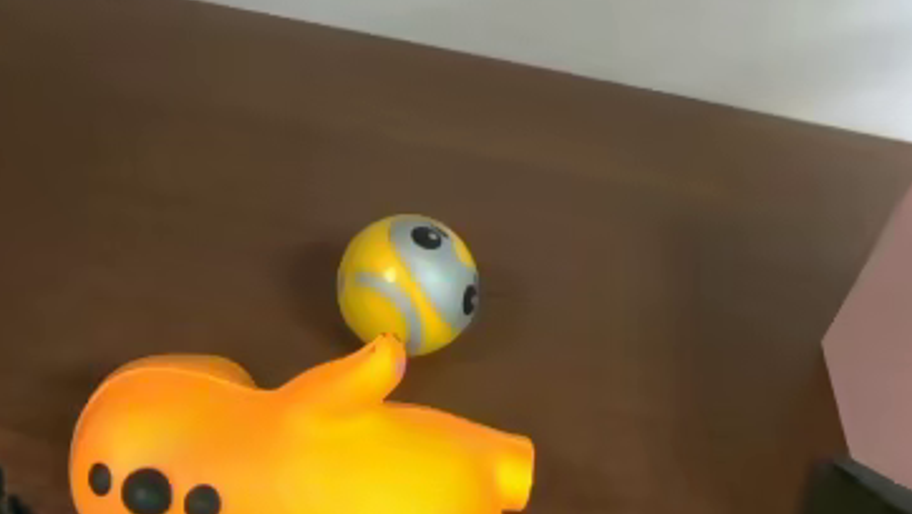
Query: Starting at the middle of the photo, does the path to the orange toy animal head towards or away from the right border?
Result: away from
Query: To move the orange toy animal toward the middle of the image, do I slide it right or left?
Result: right
